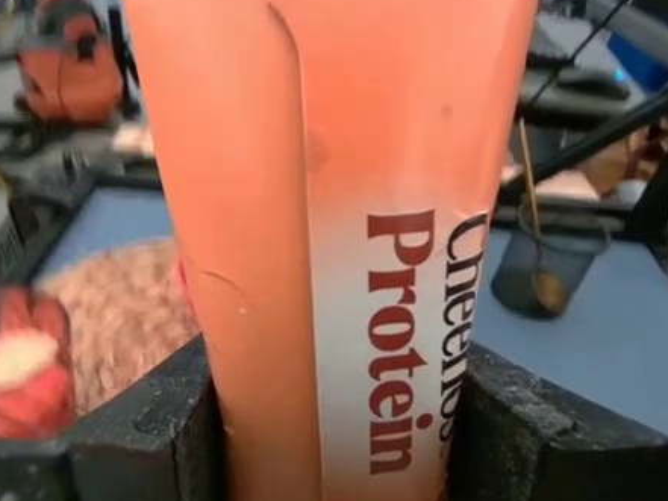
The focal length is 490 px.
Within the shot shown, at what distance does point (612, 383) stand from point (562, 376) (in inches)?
1.83

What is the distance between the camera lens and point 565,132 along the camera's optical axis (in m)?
0.895

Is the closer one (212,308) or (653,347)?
(212,308)

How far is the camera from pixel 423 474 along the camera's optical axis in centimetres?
7.8

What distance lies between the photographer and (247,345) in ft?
0.218

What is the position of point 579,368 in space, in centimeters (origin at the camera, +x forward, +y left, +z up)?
(50.0, -23.8, -11.6)

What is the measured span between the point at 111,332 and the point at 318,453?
42.0cm

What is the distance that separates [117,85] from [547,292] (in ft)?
7.756

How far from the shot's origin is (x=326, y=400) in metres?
0.069

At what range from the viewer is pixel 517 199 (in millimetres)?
650

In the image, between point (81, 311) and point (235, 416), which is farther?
point (81, 311)

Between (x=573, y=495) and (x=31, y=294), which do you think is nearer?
(x=573, y=495)

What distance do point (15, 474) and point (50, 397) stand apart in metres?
0.316

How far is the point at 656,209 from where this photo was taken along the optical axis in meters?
0.665

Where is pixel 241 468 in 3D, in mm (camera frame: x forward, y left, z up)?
(78, 15, -35)

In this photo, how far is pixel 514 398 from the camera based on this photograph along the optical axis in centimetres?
7.0

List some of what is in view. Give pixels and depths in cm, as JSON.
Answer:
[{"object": "cereal box", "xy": [327, 205], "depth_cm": 5.8}]

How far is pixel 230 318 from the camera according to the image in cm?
6.5
